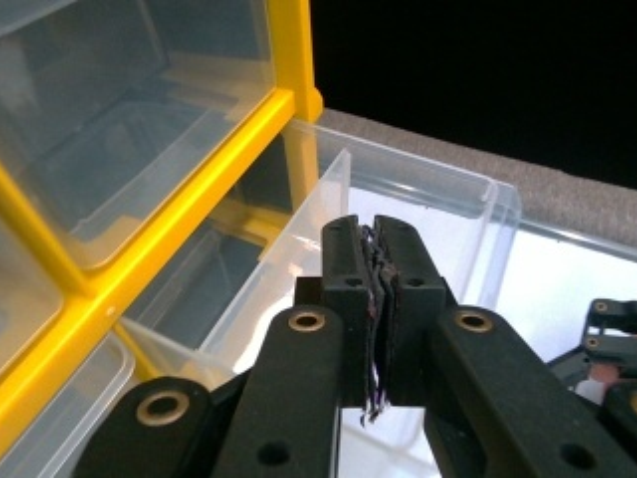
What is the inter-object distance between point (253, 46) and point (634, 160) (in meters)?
1.283

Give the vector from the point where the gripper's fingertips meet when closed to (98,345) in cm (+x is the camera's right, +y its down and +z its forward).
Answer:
(-7.6, 2.4, 1.5)

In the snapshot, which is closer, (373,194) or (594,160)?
(373,194)

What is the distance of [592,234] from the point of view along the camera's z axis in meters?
1.112

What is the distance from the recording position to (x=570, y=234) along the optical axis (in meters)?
1.113

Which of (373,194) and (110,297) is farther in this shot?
(373,194)

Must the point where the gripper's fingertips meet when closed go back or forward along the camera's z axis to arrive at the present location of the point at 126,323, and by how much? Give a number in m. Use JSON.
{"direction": "forward", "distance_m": 0.022}

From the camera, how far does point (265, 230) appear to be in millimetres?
266

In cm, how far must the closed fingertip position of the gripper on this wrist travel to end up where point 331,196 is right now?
9.2

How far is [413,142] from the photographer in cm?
133.0

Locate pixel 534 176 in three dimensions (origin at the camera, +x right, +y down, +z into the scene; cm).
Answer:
(63.2, -18.4, 125.1)

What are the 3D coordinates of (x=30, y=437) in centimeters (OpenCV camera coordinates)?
(-7.6, 5.2, 11.4)

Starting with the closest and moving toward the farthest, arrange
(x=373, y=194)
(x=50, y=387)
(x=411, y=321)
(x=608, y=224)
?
(x=411, y=321), (x=50, y=387), (x=373, y=194), (x=608, y=224)

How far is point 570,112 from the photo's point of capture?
42.95 inches

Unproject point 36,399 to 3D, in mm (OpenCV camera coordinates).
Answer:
(-74, 42, 114)

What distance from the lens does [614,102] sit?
1.034 meters

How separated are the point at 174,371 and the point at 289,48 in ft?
0.448

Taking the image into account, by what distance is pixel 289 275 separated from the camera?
183mm

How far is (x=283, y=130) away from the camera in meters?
0.211

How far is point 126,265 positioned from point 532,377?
0.380 ft

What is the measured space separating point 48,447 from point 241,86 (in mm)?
139

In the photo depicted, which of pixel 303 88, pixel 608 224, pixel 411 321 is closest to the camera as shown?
pixel 411 321

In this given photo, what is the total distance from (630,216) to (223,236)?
125.2 cm

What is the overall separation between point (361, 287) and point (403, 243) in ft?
0.069

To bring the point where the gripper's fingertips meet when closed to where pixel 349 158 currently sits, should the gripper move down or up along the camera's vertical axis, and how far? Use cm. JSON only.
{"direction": "up", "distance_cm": 4.5}

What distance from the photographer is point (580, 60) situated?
3.267ft

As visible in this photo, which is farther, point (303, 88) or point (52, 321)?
point (303, 88)
